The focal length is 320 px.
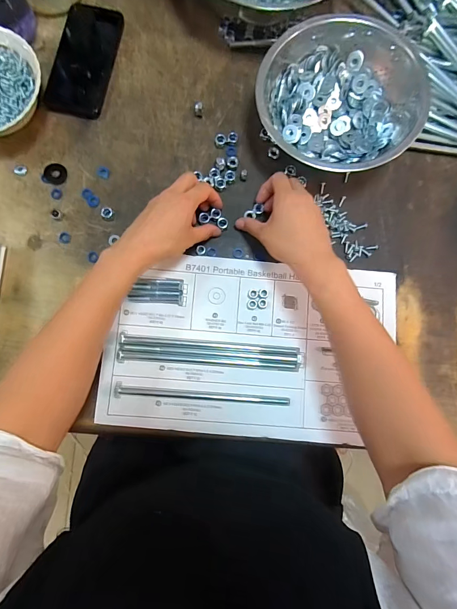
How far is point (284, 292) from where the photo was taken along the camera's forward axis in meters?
0.431

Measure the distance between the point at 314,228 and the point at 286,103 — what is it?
20.9 centimetres

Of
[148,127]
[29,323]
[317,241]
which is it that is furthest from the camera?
[148,127]

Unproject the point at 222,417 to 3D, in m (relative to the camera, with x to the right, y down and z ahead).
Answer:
(-0.008, 0.142, 0.404)

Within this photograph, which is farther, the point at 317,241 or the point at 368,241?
the point at 368,241

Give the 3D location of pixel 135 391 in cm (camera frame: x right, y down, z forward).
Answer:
(-11.7, 11.0, 40.2)

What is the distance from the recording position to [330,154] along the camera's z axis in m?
0.434

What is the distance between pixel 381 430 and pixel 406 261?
251 mm

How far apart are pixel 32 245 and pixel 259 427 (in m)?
0.381

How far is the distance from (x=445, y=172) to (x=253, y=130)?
290 millimetres

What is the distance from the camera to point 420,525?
24.1cm

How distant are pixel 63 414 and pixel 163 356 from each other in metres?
0.127

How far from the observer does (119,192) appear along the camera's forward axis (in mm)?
440

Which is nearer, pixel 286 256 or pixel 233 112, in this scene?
pixel 286 256

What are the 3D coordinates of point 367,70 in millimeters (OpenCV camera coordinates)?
(192, -325, 444)

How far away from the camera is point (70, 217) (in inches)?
17.03

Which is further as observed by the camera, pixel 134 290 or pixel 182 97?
pixel 182 97

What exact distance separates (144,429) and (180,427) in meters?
0.045

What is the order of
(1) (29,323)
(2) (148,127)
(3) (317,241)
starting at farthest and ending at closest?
(2) (148,127) > (1) (29,323) > (3) (317,241)

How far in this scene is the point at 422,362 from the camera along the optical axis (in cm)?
43.5

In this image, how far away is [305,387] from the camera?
1.362ft

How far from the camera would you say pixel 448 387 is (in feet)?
1.424

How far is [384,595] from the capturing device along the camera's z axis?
0.238 m
